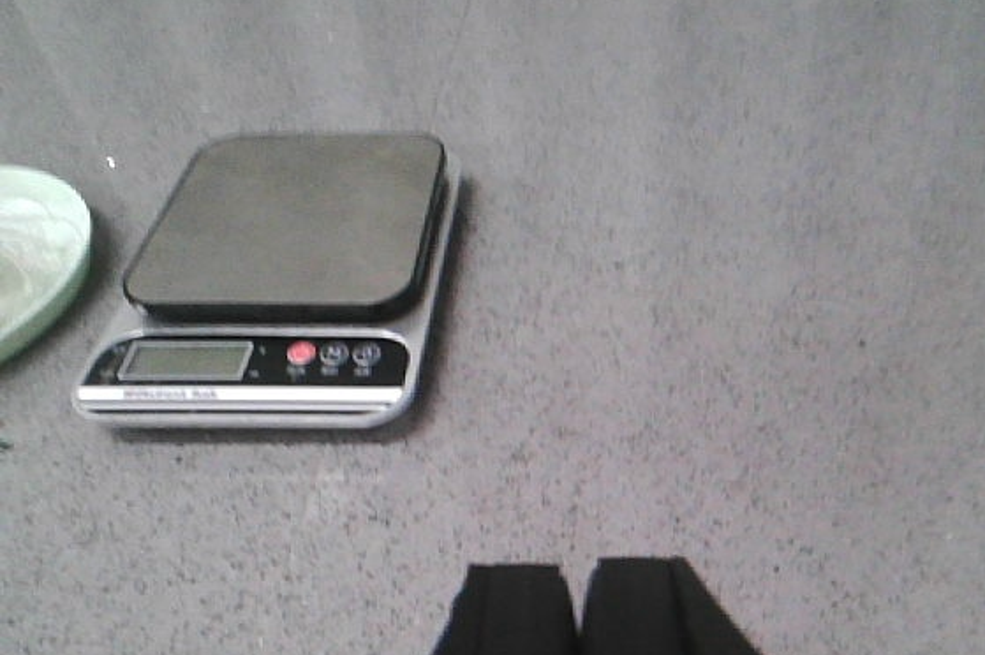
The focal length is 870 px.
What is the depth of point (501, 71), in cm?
59.6
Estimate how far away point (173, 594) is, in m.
0.331
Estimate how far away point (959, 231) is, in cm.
45.8
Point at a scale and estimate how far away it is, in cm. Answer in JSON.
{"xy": [284, 279], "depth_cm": 39.9}
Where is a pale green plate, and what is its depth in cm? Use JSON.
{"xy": [44, 217], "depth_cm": 47.2}
